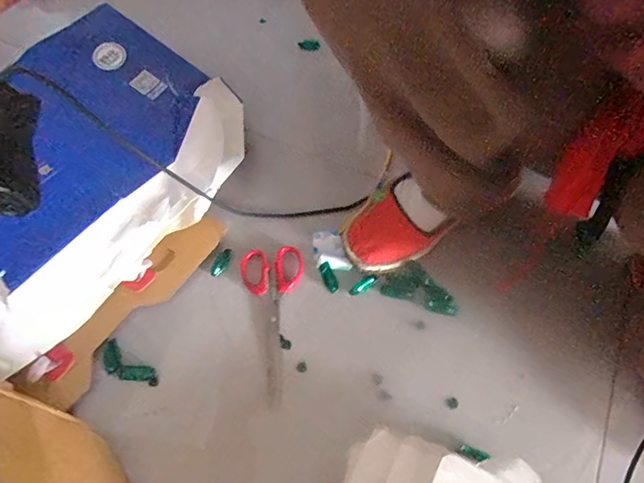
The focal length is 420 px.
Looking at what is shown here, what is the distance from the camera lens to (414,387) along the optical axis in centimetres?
40.9

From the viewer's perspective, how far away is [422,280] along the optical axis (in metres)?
0.450

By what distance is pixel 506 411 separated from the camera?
1.275 ft

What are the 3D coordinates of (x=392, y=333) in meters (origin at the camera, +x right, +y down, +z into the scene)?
(0.074, 0.096, 0.437)

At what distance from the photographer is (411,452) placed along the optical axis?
0.354 m

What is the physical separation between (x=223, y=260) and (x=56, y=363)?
18.5cm

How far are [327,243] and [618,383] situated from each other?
329 millimetres

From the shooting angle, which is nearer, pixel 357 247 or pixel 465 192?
pixel 465 192

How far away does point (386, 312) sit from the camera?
44.5 centimetres

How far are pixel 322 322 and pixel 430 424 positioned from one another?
0.145 m

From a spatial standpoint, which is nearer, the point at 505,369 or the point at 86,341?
the point at 505,369

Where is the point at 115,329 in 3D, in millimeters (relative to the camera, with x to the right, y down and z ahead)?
(-212, 91, 461)

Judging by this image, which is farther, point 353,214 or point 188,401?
point 353,214

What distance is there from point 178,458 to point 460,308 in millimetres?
302

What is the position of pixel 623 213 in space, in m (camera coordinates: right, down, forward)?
(0.243, -0.022, 0.320)

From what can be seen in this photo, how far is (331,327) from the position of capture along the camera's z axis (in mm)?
445

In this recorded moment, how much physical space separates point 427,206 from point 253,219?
20.9 cm

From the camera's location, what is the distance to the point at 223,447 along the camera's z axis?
0.402 m

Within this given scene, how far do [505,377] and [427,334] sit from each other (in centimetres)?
8.5

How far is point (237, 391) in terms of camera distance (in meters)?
0.423

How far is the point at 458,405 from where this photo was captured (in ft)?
1.298
